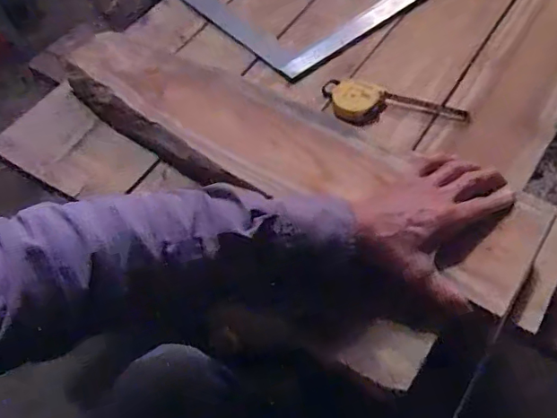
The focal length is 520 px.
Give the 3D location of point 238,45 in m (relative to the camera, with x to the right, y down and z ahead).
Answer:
(-0.061, -0.247, 0.782)

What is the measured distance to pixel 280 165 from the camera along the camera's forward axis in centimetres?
59.8

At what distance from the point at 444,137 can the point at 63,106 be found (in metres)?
0.523

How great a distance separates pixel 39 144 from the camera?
728 millimetres

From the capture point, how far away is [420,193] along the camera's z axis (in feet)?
1.645

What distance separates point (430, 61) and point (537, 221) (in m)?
0.296

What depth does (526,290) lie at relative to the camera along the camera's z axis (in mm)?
468

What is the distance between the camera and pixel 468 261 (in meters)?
0.492

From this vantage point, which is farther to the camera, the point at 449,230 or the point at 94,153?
the point at 94,153

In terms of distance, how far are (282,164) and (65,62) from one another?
368 mm

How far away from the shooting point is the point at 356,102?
65.9 centimetres

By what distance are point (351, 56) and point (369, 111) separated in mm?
116

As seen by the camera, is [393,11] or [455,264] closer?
[455,264]

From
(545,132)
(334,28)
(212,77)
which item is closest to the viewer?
(545,132)

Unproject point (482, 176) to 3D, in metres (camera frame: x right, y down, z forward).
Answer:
(0.204, -0.033, 0.523)

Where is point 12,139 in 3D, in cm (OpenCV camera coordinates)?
(-37.7, -9.8, 73.2)

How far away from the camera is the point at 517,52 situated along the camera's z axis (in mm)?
698

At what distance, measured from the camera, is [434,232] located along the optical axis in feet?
1.556

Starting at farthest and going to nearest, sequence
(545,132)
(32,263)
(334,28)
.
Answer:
(334,28)
(545,132)
(32,263)

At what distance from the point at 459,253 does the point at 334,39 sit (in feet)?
1.300

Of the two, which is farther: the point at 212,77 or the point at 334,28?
the point at 334,28

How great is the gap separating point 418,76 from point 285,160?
0.763 feet

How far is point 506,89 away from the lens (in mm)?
657
